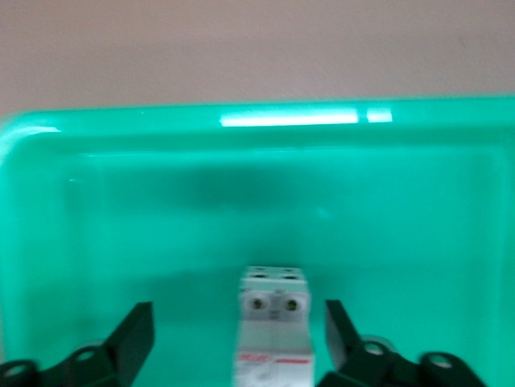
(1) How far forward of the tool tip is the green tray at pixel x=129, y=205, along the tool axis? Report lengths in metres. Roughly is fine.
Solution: 0.05 metres from the fingertips.
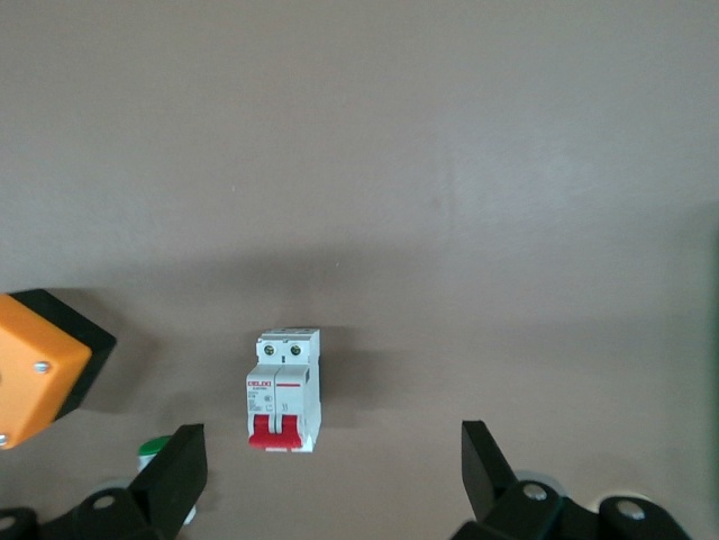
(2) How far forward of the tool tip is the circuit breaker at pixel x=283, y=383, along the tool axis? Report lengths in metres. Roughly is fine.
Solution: 0.11 metres from the fingertips.
